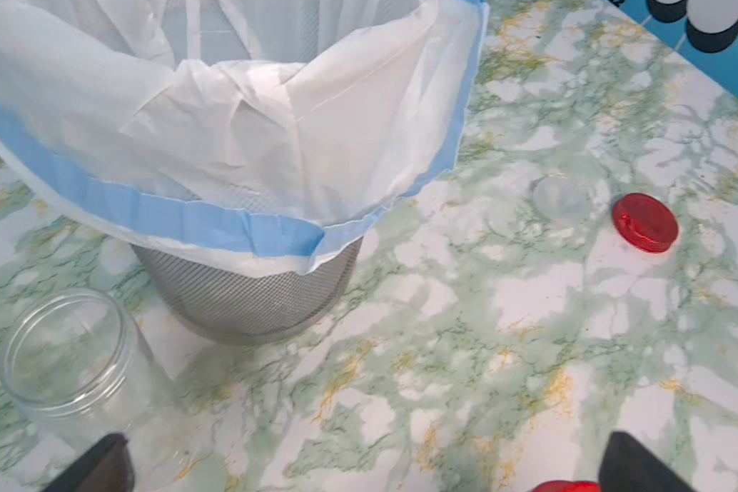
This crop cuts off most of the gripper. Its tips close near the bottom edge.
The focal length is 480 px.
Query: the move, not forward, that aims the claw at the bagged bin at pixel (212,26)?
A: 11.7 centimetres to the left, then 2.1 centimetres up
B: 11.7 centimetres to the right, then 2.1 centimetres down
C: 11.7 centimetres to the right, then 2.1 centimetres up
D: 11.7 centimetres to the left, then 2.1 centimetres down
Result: A
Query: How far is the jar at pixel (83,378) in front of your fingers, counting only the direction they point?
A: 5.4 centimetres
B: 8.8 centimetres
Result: B
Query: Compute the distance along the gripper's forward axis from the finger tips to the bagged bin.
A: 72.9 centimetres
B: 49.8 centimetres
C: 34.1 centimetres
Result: C
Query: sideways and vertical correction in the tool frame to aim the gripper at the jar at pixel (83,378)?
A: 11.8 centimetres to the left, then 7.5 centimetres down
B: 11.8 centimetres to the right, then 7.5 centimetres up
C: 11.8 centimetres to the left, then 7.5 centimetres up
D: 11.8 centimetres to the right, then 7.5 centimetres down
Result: A
